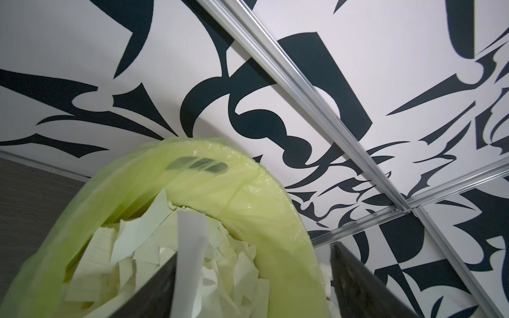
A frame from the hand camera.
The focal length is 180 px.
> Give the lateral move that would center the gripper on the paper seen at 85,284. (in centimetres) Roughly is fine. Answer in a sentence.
The left/right gap between the gripper fingers and the paper seen at 85,284 measures 15 centimetres left.
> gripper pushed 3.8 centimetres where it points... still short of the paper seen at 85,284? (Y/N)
N.
